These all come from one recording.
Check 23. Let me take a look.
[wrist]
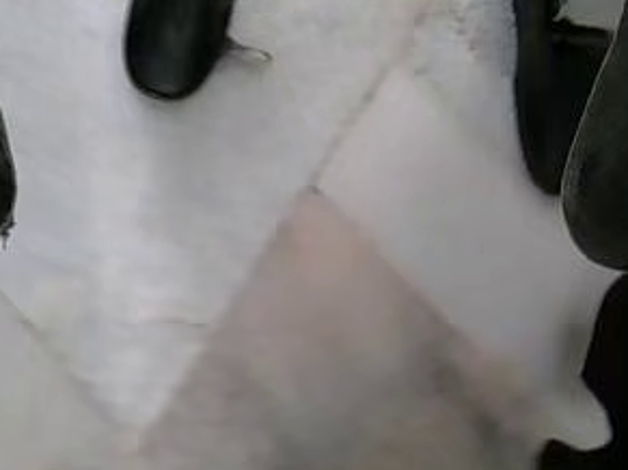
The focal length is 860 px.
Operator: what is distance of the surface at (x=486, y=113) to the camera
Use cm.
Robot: about 65cm
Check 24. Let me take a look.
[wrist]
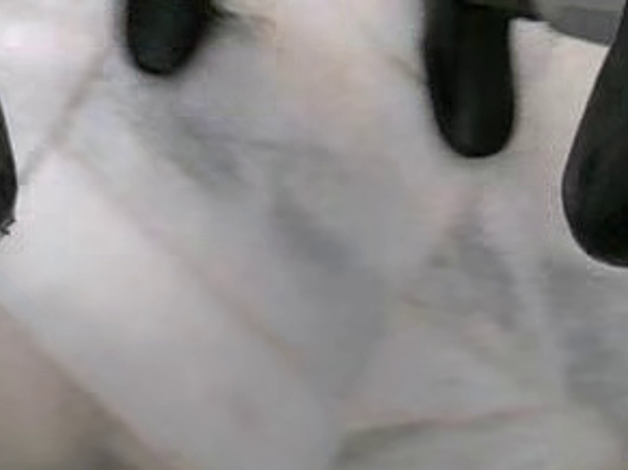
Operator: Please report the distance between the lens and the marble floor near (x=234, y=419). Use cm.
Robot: about 63cm
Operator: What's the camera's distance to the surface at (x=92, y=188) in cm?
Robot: about 61cm
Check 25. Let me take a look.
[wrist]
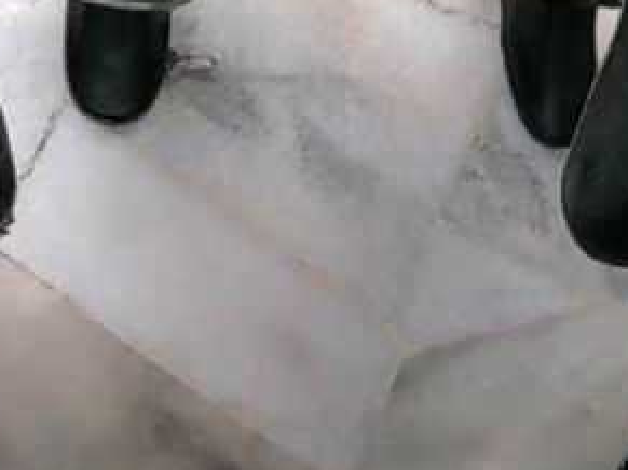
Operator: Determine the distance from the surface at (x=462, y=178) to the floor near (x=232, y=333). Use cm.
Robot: about 20cm
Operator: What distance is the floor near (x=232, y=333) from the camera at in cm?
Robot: about 61cm
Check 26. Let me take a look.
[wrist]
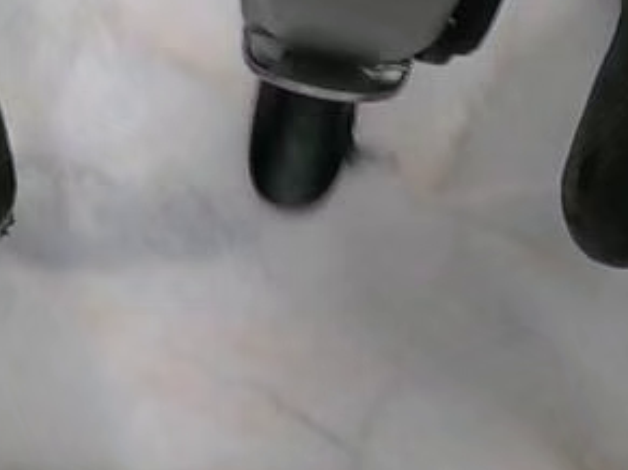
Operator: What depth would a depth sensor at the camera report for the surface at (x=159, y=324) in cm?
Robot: about 58cm
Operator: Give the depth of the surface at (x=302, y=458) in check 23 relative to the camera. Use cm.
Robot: about 64cm
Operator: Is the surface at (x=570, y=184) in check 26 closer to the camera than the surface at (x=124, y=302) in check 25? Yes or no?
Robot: yes
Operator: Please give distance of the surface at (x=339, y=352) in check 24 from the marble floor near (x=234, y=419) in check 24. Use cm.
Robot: about 9cm
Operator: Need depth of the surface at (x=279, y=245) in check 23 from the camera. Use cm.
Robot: about 63cm
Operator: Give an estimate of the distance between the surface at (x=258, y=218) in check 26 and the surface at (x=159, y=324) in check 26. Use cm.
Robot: about 10cm
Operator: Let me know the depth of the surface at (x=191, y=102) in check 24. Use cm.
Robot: about 62cm
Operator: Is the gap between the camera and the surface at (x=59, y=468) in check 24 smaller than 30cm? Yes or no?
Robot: no
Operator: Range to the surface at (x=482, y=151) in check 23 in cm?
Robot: about 65cm
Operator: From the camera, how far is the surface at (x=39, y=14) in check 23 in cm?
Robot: about 61cm
